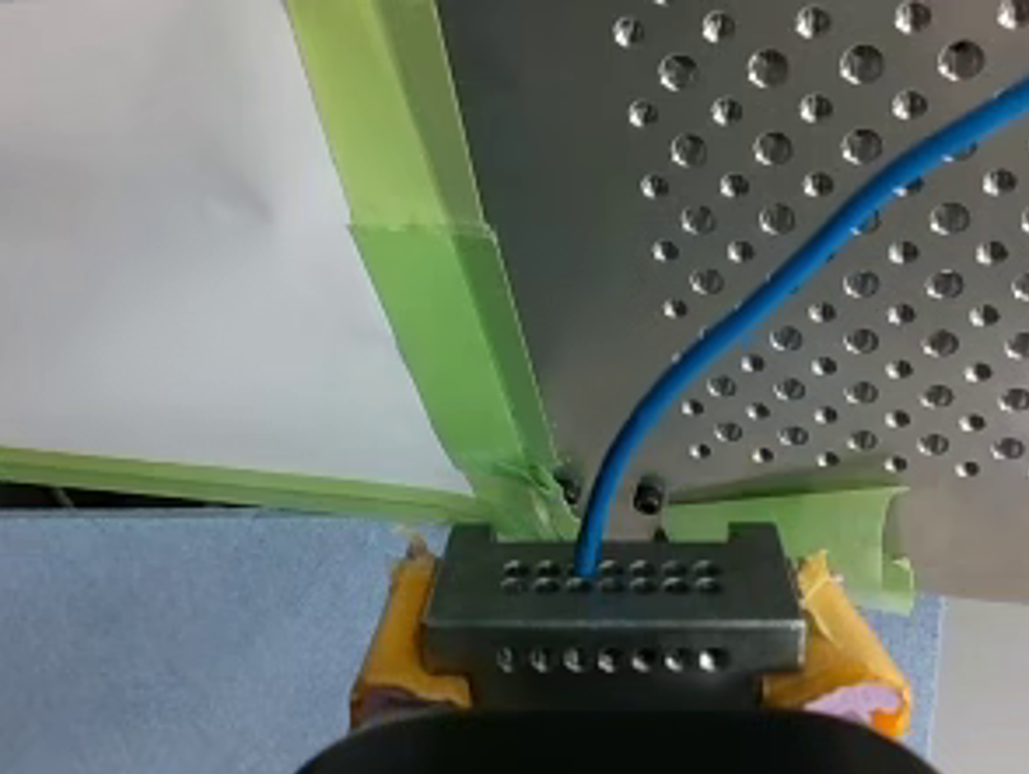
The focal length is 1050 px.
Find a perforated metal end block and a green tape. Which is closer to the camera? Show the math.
Perforated metal end block: pixel (663, 635), depth ≈ 11.0 cm
Green tape: pixel (831, 520), depth ≈ 34.7 cm
Compare the depths: 11.0 < 34.7
Closer to the camera: perforated metal end block
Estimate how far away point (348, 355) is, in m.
0.35
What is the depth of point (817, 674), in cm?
11.3
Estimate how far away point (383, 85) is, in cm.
26.5
